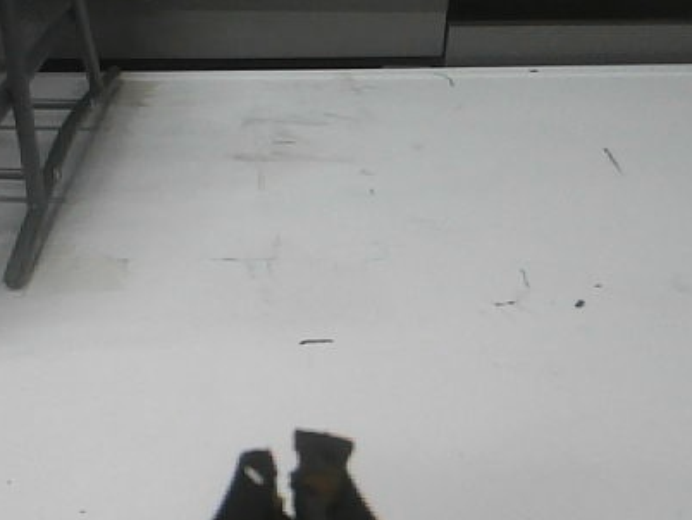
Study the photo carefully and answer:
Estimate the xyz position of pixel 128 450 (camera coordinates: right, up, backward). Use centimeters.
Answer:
(-8.5, -7.5, -32.6)

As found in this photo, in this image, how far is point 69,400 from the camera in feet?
1.140

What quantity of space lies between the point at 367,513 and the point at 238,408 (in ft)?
0.868

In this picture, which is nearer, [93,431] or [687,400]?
[93,431]

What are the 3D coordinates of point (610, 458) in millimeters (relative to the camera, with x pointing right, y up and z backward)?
(101, -76, -334)

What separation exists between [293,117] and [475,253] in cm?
20.2

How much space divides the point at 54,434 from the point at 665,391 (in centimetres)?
25.3

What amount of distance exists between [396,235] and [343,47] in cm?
25.4

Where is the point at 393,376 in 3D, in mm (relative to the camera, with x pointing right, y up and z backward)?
(20, -50, -369)

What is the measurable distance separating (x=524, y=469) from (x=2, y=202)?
331 mm

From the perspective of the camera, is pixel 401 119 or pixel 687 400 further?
pixel 401 119

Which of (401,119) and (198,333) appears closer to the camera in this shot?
(198,333)

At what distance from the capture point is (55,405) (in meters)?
0.345

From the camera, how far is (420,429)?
342 millimetres

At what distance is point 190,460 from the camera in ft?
1.061

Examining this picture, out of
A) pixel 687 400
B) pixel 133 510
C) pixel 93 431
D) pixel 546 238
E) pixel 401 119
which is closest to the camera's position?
pixel 133 510

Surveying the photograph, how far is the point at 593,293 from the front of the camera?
1.405ft

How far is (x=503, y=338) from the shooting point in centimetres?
39.5

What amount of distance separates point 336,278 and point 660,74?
0.377 m

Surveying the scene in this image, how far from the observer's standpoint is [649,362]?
15.13 inches

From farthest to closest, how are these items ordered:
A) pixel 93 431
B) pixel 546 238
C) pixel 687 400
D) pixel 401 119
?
pixel 401 119 → pixel 546 238 → pixel 687 400 → pixel 93 431

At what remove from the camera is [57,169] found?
482mm

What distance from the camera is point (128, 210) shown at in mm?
484
